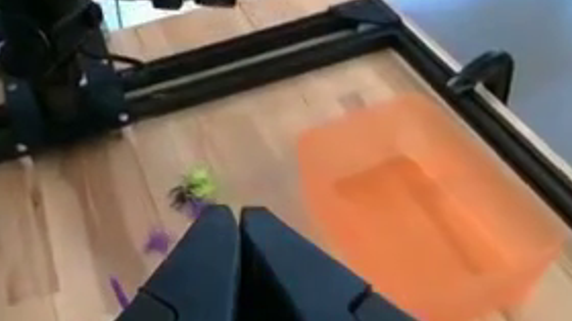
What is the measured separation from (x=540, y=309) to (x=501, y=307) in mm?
31

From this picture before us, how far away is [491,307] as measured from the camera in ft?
1.679

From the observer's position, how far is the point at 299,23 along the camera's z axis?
78.2 cm

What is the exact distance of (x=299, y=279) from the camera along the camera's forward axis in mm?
80

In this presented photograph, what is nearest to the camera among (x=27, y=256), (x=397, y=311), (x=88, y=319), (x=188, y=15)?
(x=397, y=311)

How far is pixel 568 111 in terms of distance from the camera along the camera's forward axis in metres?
2.002

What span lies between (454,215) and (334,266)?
0.525 m

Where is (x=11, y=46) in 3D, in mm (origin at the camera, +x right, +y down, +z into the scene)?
(-248, -103, 565)

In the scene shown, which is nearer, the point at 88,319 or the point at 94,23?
the point at 88,319

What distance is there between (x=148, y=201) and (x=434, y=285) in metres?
0.257

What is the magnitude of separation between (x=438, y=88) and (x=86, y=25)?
354mm

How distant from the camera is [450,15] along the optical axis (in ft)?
7.826

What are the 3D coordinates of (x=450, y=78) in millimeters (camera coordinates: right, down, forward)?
(160, -82, 688)

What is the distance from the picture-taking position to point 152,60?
2.502 ft

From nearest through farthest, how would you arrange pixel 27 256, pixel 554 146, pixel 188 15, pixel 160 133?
1. pixel 27 256
2. pixel 160 133
3. pixel 188 15
4. pixel 554 146

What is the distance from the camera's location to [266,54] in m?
0.753

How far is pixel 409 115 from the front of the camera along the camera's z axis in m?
0.641

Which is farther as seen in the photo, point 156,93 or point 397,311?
point 156,93

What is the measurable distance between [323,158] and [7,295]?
11.77 inches

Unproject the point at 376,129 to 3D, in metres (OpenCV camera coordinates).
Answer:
(0.080, -0.029, 0.628)

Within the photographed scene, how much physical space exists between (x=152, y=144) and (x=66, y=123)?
0.091m

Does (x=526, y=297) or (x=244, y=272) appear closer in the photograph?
(x=244, y=272)

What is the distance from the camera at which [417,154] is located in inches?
25.11
